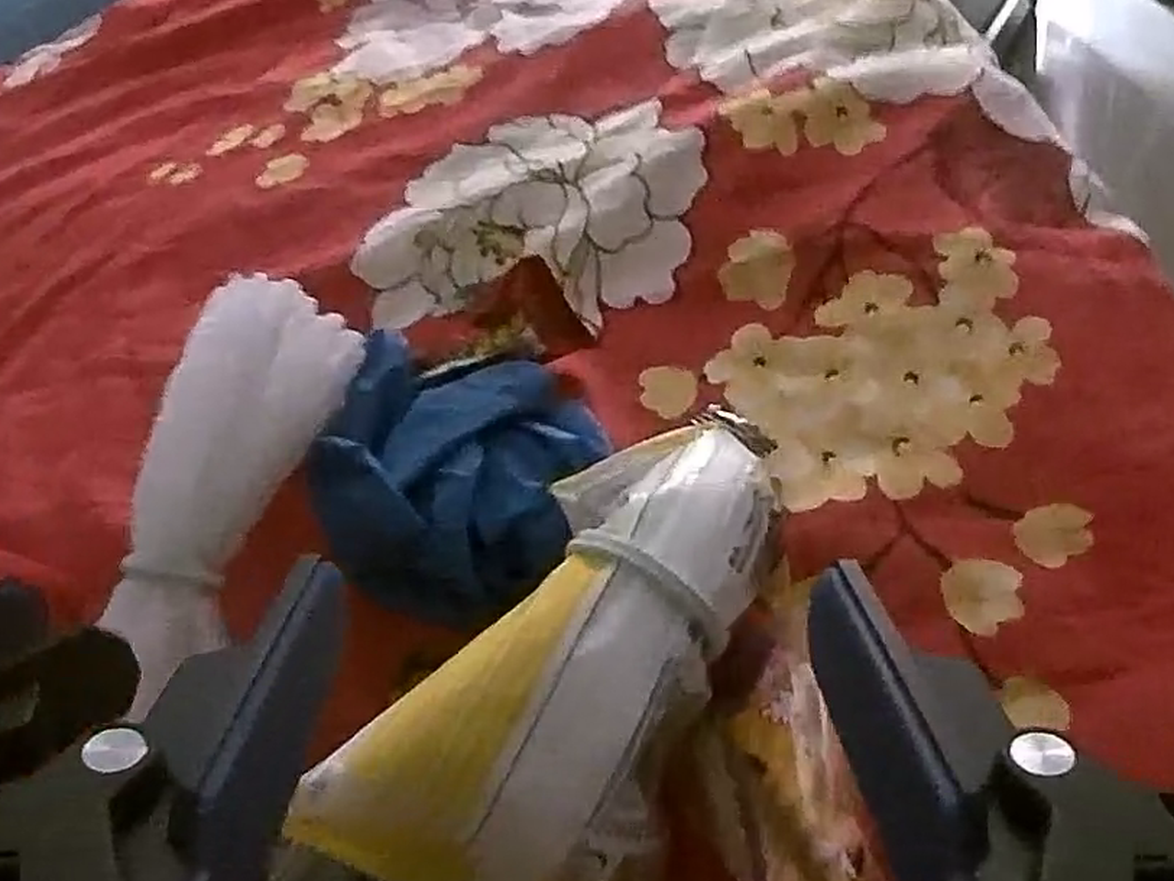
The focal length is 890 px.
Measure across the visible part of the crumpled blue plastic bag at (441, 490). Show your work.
Physical size: about 6.4 cm
Endpoints: (384, 605), (511, 352)
Size in the image = sqrt((511 - 384)^2 + (605 - 352)^2) = 283 px
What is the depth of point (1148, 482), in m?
0.159
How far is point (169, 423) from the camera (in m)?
0.177
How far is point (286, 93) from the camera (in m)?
0.374
